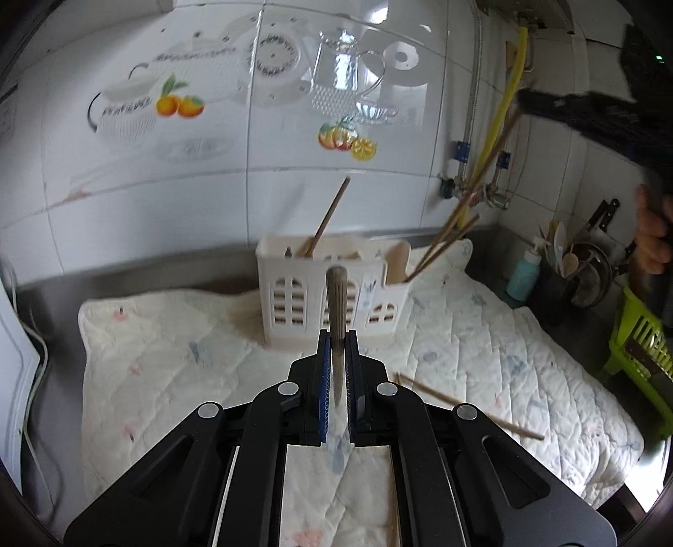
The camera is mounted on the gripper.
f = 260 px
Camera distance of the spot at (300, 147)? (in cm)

32.9

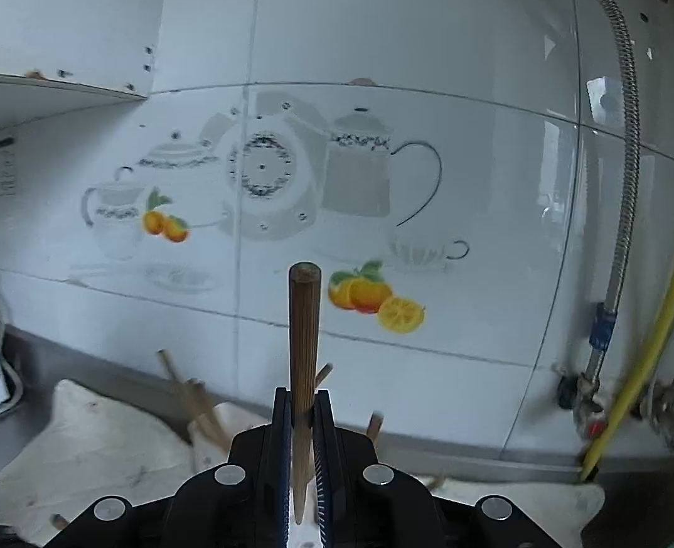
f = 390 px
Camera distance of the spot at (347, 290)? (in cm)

38.6

